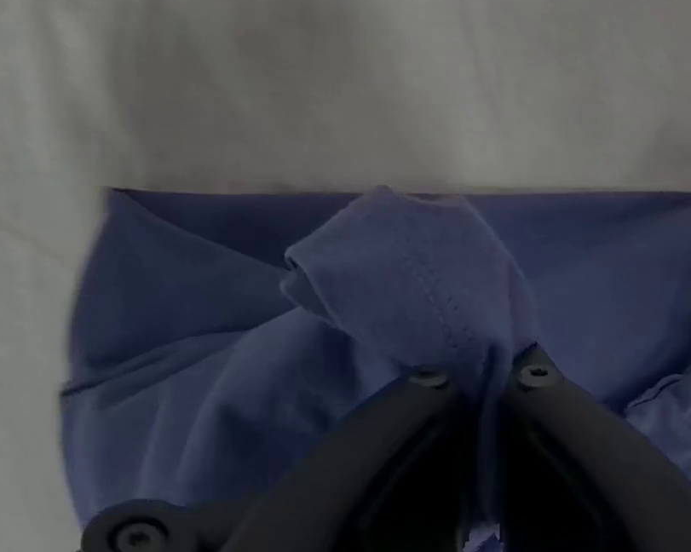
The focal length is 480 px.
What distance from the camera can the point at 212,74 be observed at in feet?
0.559

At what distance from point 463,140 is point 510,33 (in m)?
0.057

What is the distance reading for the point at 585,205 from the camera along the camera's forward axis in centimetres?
18.0

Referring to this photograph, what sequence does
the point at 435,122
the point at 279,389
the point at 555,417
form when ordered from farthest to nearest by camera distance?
the point at 435,122 > the point at 279,389 > the point at 555,417

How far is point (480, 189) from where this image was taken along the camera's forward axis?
7.16 inches

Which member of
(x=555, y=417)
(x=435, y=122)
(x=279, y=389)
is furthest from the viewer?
(x=435, y=122)

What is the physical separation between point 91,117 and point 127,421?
107 millimetres

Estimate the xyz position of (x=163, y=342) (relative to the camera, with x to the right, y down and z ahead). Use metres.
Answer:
(-0.063, 0.025, 0.164)

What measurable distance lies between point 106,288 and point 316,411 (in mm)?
81

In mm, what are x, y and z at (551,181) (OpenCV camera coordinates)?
(85, -38, 185)

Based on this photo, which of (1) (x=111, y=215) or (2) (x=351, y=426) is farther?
(1) (x=111, y=215)

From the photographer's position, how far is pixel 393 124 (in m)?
0.178

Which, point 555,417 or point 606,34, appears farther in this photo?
point 606,34

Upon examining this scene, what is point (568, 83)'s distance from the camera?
18.6cm

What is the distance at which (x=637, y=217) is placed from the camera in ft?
0.583

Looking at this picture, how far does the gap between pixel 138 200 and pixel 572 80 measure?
0.187m

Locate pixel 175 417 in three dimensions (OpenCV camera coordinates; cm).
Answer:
(-5.9, 5.0, 16.1)

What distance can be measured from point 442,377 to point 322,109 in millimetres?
117

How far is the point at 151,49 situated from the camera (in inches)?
6.61

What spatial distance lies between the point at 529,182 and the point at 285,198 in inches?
3.83

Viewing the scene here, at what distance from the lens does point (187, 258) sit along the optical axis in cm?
16.4

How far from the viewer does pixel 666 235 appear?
17.1 centimetres

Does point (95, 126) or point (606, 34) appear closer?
point (95, 126)
